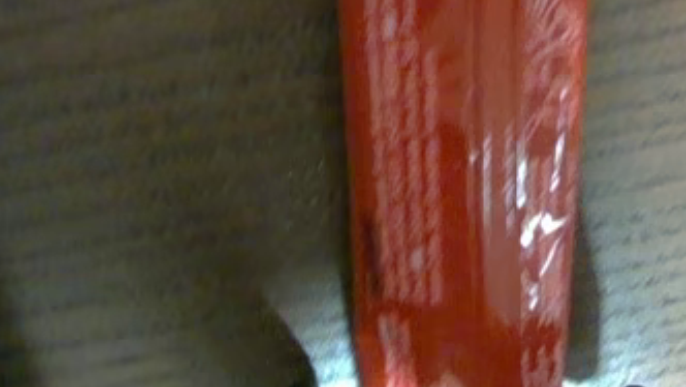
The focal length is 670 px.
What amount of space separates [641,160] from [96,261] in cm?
7.2

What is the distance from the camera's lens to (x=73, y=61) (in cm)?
8.1

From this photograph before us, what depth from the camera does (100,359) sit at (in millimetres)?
94

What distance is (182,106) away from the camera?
0.083 m

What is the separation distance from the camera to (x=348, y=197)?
8.8cm

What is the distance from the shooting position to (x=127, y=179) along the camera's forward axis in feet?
0.281

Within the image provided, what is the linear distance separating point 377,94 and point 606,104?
0.032m

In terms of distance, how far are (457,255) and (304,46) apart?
30mm

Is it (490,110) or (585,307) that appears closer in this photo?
(490,110)

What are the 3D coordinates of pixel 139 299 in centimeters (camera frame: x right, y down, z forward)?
(-2.5, 1.3, 9.1)

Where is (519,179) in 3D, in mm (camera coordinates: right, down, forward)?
(20, -2, 76)

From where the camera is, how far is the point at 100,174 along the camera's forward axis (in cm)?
8.5

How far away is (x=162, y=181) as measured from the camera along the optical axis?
0.282 ft

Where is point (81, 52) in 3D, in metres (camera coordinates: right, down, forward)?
(-0.029, -0.016, 0.081)

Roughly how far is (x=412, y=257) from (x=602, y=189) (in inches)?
1.17

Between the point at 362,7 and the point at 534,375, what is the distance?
50 mm

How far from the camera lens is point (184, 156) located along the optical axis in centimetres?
8.5

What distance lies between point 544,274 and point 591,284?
0.057 feet

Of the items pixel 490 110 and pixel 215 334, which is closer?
pixel 490 110

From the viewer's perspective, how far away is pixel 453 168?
0.075 metres
